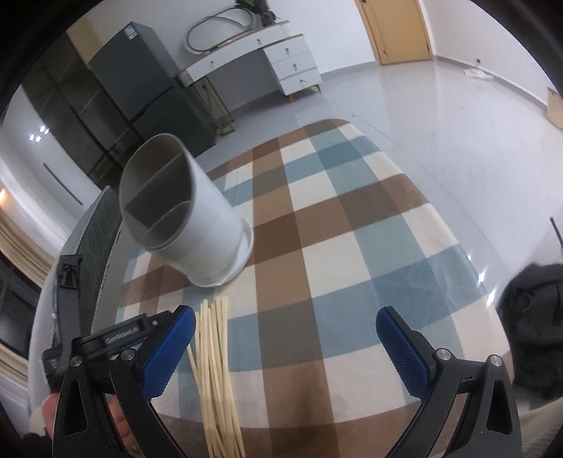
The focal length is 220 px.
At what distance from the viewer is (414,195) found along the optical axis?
22.9 centimetres

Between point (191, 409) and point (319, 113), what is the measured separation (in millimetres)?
1520

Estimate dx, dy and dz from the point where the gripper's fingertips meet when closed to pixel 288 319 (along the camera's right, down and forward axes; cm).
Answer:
(0.0, 3.8, 8.1)

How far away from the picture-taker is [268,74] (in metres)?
1.609

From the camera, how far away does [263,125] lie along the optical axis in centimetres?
143.0

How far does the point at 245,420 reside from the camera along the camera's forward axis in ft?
0.525

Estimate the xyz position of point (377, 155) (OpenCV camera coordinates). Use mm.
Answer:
(138, -137, 292)

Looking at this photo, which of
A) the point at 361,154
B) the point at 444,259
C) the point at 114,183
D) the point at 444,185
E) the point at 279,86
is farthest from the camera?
the point at 114,183

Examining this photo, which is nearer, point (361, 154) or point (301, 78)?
point (361, 154)

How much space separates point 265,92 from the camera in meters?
1.761

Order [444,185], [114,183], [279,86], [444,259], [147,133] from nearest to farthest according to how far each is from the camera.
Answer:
[444,259]
[444,185]
[147,133]
[279,86]
[114,183]

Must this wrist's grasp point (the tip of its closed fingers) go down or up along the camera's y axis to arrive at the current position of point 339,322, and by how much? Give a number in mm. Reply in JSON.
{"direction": "down", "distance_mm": 36}

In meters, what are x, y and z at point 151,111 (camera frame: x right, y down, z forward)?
(-1.035, -1.008, 1.178)

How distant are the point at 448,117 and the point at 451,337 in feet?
4.071

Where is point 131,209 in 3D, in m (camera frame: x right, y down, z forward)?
(-0.185, -0.042, 0.207)

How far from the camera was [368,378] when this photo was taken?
149 millimetres

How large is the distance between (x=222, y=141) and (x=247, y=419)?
179.4 cm

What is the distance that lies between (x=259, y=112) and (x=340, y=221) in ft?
5.984

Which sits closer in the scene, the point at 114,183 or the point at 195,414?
the point at 195,414

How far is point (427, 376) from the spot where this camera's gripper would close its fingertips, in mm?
90

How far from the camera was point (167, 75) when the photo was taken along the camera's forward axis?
1.017 metres

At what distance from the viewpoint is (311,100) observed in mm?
1420

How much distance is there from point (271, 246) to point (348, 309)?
125mm

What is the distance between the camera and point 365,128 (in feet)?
3.114

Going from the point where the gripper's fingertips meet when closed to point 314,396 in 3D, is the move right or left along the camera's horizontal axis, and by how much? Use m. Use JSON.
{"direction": "right", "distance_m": 0.023}

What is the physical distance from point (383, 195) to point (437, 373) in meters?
0.231

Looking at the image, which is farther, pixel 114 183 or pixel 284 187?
pixel 114 183
